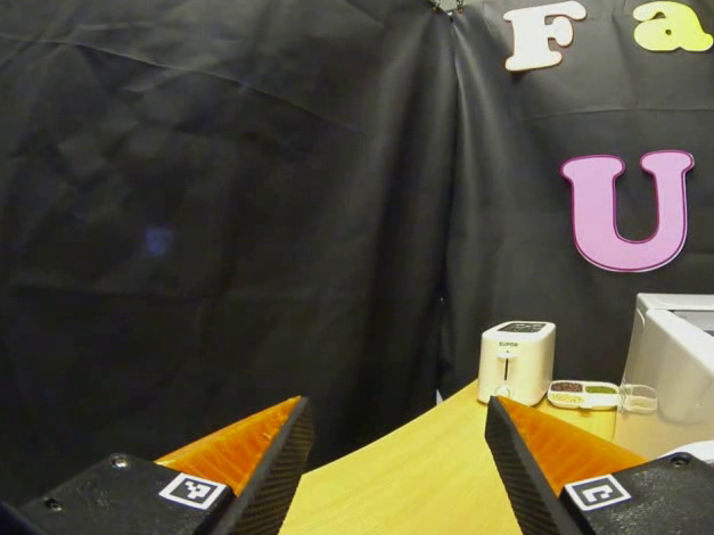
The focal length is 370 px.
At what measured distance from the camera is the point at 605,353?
26.41 inches

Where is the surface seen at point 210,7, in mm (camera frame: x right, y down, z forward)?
(-267, -477, 422)

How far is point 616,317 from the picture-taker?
0.66 m

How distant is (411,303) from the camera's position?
808 mm

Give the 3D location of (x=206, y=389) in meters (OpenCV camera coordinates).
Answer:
(-0.222, 0.203, 0.474)

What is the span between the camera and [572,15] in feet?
2.23

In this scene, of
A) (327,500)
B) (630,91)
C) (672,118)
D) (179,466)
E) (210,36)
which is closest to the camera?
(179,466)

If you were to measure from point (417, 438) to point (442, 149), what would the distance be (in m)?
0.76

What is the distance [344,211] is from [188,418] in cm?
47.9

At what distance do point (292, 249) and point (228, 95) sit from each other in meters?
0.30

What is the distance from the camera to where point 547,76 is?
0.76 meters

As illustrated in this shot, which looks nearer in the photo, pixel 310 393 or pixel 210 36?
pixel 210 36

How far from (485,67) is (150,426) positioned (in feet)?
4.14

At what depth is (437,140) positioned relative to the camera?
86.8 cm

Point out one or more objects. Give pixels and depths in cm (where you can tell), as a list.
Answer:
- small white appliance [516,361]: 56.8 cm
- little compartment dish [596,393]: 57.2 cm
- wooden table [402,531]

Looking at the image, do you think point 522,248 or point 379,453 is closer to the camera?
point 379,453

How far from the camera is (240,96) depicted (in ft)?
1.63

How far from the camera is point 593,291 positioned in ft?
2.29
